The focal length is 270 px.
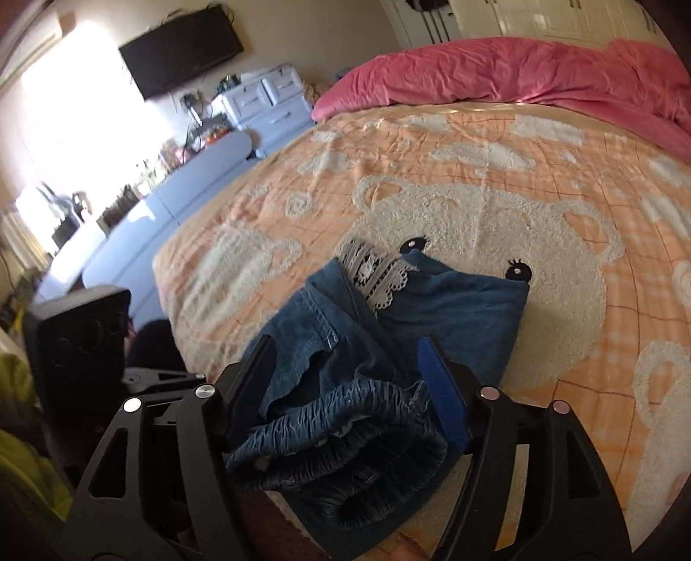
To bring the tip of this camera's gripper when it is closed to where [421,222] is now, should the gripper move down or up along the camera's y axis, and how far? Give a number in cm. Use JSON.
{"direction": "up", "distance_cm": 10.0}

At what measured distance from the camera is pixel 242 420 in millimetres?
72

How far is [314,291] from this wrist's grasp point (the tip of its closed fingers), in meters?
0.086

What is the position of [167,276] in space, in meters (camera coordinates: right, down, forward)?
(-0.359, 0.002, 0.452)

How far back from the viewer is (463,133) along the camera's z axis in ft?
1.395

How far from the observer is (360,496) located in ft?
0.394

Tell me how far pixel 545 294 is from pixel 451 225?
0.134 meters

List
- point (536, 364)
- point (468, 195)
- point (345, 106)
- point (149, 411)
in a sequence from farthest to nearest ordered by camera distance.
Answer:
point (345, 106) → point (468, 195) → point (536, 364) → point (149, 411)

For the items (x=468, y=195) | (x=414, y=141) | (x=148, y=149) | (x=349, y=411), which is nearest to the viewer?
(x=349, y=411)

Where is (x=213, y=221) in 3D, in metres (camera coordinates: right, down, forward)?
(-0.297, -0.123, 0.543)

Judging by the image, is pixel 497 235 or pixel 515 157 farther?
pixel 515 157

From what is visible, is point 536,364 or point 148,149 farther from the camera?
point 148,149

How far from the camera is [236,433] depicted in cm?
6.5

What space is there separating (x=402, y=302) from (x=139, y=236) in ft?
4.420

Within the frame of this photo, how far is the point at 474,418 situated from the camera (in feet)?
0.212

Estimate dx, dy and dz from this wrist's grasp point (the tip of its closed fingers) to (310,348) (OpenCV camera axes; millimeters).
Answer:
(-24, 13, 47)

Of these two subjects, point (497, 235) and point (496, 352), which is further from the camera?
point (497, 235)

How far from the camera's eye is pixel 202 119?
1.270 metres

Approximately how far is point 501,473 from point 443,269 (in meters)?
0.194

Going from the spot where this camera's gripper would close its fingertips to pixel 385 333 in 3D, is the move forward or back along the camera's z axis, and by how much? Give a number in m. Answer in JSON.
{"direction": "forward", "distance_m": 0.054}

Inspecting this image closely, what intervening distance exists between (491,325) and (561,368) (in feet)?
0.228

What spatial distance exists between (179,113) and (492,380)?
1867mm

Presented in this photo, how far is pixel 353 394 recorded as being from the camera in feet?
0.368

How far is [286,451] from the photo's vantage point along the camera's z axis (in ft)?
0.351

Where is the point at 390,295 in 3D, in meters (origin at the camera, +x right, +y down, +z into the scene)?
(0.035, 0.015, 0.206)

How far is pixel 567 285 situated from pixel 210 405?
26.3cm

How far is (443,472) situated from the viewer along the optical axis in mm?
119
